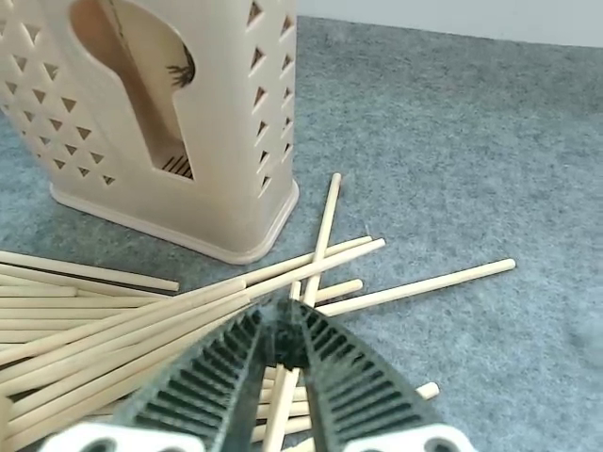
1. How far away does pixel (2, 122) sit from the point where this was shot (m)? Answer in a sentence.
From where the picture was taken, pixel (2, 122) is about 0.30 m away.
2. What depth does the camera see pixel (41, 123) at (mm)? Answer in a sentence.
Pixel (41, 123) has a depth from the camera of 200 mm.
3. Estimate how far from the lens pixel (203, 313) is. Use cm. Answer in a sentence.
The distance between the lens and pixel (203, 313) is 19 cm.
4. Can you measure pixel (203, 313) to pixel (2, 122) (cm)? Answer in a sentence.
The distance separating pixel (203, 313) and pixel (2, 122) is roughly 23 cm.
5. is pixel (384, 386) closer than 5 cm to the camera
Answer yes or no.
No.
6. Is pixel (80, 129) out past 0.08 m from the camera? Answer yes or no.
Yes.
